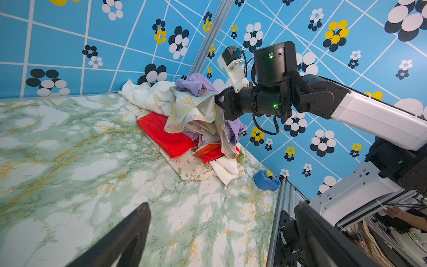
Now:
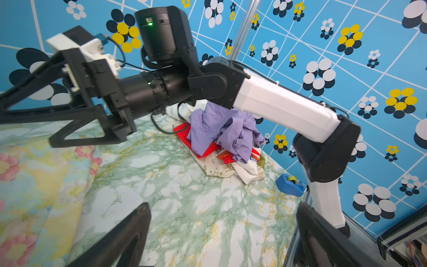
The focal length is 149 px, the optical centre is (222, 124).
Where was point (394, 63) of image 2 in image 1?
[371, 66]
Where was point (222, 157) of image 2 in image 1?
[200, 156]
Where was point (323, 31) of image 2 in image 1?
[312, 21]
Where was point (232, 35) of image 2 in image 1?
[212, 8]
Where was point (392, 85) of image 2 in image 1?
[366, 87]
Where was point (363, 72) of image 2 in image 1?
[343, 71]
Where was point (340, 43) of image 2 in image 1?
[327, 38]
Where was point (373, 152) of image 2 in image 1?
[340, 148]
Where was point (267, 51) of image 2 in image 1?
[251, 34]
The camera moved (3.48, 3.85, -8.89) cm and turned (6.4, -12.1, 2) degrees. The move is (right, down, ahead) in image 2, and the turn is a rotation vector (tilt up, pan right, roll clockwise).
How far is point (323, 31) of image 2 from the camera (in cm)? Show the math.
Same point in image 1: (312, 21)
Lens distortion: small, but non-square pixels can throw off triangulation
Depth ≈ 63.7 cm
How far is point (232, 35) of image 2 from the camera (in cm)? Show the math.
Same point in image 1: (212, 8)
Lens distortion: small, but non-square pixels can throw off triangulation
Depth ≈ 83.2 cm
